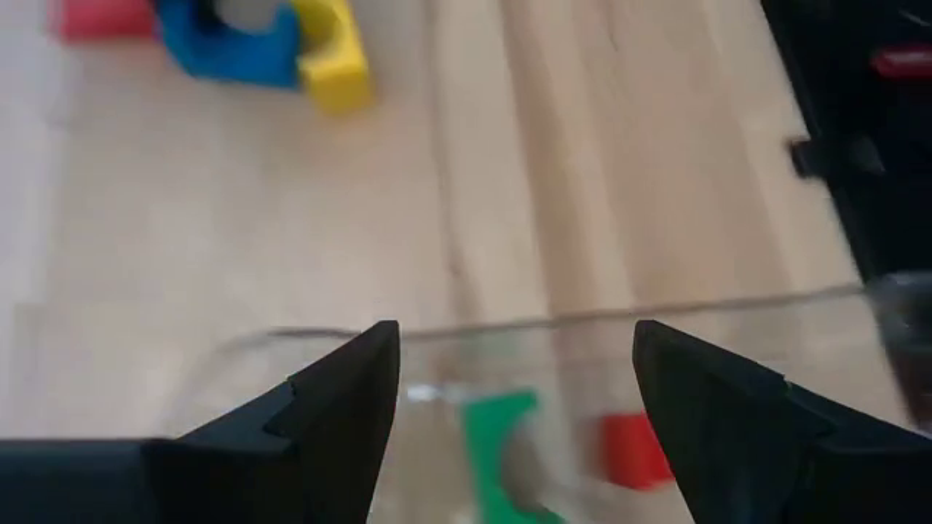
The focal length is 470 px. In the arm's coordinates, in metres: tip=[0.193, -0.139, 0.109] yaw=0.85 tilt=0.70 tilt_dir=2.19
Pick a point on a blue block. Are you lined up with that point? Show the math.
Blue block: at (222, 53)
Spot straight below the gripper: (446, 389)
Error right in the picture ≈ -0.119 m
Error up in the picture ≈ 0.163 m
Picture right, in the arm's axes = (cos(yaw), sin(yaw)) = (cos(0.85), sin(0.85)) = (0.660, 0.751)
Picture up, in the arm's axes = (-sin(yaw), cos(yaw)) = (-0.751, 0.660)
Move = error right × picture right + error up × picture up = -0.119 × (0.660, 0.751) + 0.163 × (-0.751, 0.660) = (-0.201, 0.018) m
Goal = tip + move = (0.193, -0.139) + (-0.201, 0.018) = (-0.008, -0.121) m
Distance to move = √((-0.201)² + 0.018²) = 0.202 m
Lined up (within 0.02 m)? 0.202 ≥ 0.02, so no
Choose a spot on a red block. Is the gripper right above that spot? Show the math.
Red block: at (635, 460)
Spot straight below the gripper: (446, 389)
Error right in the picture ≈ 0.074 m
Error up in the picture ≈ -0.030 m
Picture right, in the arm's axes = (cos(yaw), sin(yaw)) = (cos(0.85), sin(0.85)) = (0.660, 0.751)
Picture up, in the arm's axes = (-sin(yaw), cos(yaw)) = (-0.751, 0.660)
Move = error right × picture right + error up × picture up = 0.074 × (0.660, 0.751) + (-0.030) × (-0.751, 0.660) = (0.071, 0.036) m
Goal = tip + move = (0.193, -0.139) + (0.071, 0.036) = (0.264, -0.103) m
Distance to move = √(0.071² + 0.036²) = 0.080 m
Lined up (within 0.02 m)? 0.080 ≥ 0.02, so no
